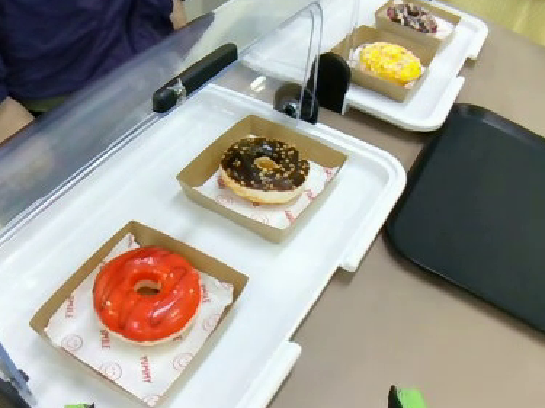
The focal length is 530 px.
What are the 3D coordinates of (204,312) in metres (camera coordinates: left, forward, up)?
(0.058, 0.443, -0.094)

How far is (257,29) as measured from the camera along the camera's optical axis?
443mm

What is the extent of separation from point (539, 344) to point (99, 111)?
0.453 metres

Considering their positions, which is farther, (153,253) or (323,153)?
(323,153)

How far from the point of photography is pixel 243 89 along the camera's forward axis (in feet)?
2.272

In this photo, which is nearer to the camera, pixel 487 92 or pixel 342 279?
pixel 342 279

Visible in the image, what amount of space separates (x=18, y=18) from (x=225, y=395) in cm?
52.4

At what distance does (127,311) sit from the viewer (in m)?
0.406

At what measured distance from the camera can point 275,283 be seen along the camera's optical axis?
48.3cm

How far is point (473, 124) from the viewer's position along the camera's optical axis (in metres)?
0.721

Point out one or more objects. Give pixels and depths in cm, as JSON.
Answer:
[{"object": "yellow donut", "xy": [388, 64], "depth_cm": 73.7}, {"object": "black tray", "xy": [505, 212], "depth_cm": 59.7}]

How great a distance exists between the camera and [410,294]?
498 millimetres

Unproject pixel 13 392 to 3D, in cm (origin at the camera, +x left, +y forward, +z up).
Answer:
(18.0, 32.2, -13.2)

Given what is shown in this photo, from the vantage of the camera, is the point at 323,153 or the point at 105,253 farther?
the point at 323,153

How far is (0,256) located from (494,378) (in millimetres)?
483

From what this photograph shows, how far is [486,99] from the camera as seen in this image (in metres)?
0.780

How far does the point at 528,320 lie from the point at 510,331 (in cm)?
2.5

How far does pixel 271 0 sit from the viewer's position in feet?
1.657
